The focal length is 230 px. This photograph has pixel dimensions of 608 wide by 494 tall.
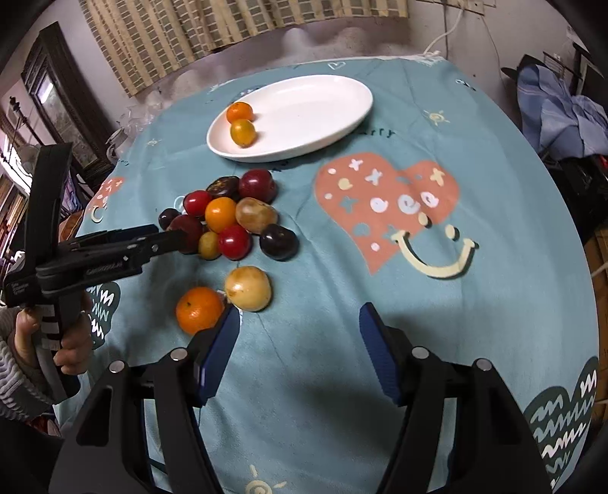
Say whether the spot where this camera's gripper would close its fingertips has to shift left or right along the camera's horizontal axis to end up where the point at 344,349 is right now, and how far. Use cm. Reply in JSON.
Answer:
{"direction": "right", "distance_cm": 3.0}

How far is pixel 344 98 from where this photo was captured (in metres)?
0.310

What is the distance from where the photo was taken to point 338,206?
0.218 meters

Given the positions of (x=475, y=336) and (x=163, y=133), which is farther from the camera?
(x=163, y=133)

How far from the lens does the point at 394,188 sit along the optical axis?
207mm

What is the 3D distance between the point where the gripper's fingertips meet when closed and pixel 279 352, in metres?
0.059

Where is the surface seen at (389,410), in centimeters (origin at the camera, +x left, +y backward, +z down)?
(-6.0, -12.2, 11.0)

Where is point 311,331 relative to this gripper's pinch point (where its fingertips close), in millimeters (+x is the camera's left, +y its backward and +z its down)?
(-7, -39, 26)

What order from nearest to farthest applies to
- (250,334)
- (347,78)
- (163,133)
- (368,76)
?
(250,334), (347,78), (368,76), (163,133)

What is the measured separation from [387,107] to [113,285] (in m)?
0.469

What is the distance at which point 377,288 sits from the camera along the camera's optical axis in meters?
0.172

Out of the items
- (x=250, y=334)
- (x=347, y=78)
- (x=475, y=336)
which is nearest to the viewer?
(x=475, y=336)

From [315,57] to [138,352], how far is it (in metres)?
1.170

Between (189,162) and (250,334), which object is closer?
(250,334)

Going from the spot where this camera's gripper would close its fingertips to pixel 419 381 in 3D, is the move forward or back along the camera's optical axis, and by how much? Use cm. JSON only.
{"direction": "back", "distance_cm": 7.0}

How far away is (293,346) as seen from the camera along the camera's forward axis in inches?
6.52

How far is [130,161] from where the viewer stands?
0.443m

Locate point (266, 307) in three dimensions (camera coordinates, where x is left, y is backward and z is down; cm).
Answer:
(2.9, -18.9, 4.9)

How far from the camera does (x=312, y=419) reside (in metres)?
0.132

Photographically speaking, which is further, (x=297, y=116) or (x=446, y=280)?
(x=297, y=116)

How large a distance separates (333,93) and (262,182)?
23.8cm

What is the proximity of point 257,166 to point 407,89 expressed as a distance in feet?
0.946

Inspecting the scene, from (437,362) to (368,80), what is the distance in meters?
0.459

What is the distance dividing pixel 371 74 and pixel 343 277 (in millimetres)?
426

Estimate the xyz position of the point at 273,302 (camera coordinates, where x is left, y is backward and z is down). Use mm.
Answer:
(23, -189, 45)

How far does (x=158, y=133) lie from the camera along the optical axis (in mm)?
473

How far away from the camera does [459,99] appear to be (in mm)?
258
